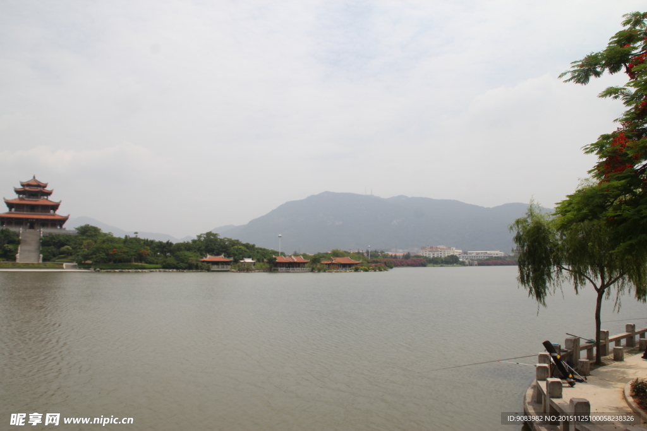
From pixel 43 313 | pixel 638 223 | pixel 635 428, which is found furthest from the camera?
pixel 43 313

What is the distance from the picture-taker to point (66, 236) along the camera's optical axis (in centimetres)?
6625

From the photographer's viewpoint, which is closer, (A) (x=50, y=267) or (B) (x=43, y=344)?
(B) (x=43, y=344)

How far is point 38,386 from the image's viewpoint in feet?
34.8

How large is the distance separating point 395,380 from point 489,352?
5.16 meters

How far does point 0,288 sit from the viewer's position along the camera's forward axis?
3331 cm

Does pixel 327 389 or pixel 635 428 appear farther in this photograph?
pixel 327 389

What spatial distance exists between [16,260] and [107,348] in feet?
192

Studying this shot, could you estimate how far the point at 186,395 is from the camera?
10.2 metres

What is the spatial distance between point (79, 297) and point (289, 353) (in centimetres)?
2257

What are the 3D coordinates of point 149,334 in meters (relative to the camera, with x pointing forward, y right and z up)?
(17.33, -7.76, -5.32)

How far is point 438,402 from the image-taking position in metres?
9.72

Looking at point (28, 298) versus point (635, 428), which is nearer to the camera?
point (635, 428)

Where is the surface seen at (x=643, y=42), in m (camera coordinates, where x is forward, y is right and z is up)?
(8.70, 7.16, 3.87)

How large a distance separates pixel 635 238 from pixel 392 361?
28.4 ft

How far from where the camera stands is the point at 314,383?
1118 centimetres

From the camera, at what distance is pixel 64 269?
59.8 m

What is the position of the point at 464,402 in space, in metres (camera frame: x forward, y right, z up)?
(9.68, 3.50, -4.65)

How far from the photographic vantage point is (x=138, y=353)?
556 inches

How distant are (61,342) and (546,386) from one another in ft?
55.3

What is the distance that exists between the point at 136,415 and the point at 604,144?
1206 centimetres

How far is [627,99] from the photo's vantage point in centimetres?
869

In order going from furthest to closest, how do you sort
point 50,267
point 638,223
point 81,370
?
point 50,267 → point 81,370 → point 638,223
